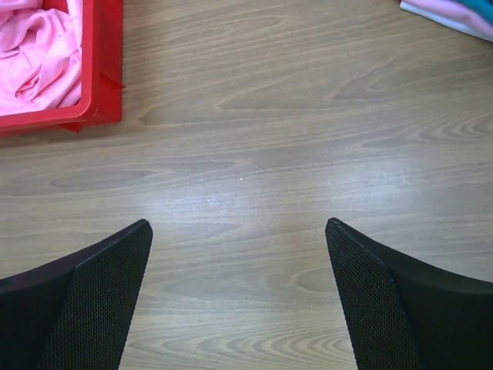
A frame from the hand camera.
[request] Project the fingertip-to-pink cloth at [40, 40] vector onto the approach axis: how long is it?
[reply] 330 millimeters
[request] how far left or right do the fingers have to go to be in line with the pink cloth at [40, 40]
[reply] 271 millimeters left
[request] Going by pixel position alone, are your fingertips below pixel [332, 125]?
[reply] yes
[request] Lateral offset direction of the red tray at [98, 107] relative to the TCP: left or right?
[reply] left
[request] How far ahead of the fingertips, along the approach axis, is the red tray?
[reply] 209 millimeters
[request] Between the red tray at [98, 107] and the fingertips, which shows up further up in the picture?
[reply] the red tray at [98, 107]
